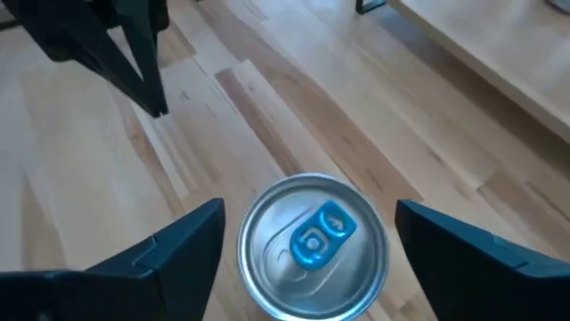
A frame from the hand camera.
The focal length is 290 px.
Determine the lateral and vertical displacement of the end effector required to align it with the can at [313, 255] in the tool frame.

Shift it 0.1 in left and 0.3 in down.

